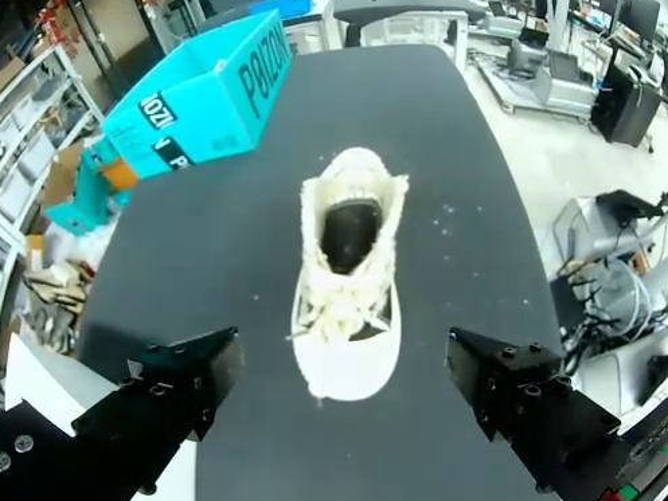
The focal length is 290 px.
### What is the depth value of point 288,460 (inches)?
Approximately 8.5 inches

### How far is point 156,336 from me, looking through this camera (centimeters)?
Approximately 30.4 centimeters

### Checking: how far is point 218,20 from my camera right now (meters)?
Approximately 1.101 meters

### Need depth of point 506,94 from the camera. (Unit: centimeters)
Approximately 141.4 centimeters

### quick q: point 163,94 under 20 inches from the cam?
Yes

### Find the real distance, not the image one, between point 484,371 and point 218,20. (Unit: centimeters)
Approximately 180.7 centimeters

